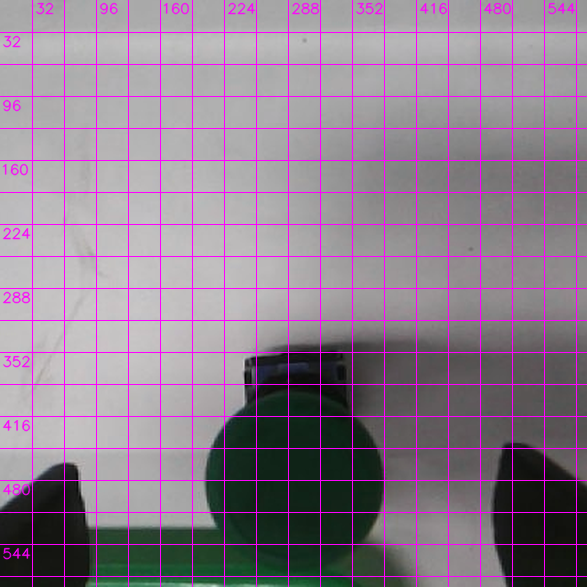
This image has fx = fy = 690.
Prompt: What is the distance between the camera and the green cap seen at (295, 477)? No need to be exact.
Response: 15 centimetres

